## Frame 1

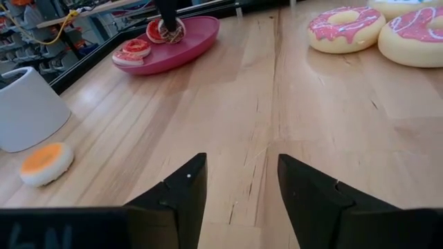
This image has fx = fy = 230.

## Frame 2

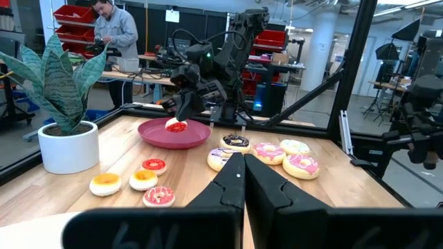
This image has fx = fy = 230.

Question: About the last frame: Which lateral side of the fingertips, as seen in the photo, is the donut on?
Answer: right

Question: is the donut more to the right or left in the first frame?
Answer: right

